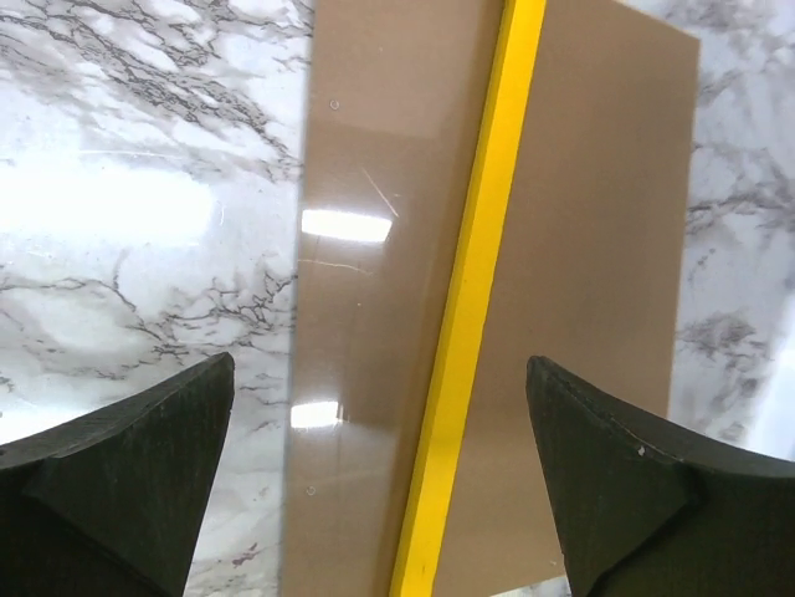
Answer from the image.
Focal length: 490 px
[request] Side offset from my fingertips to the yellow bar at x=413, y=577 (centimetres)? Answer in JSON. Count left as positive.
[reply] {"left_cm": -1.3}
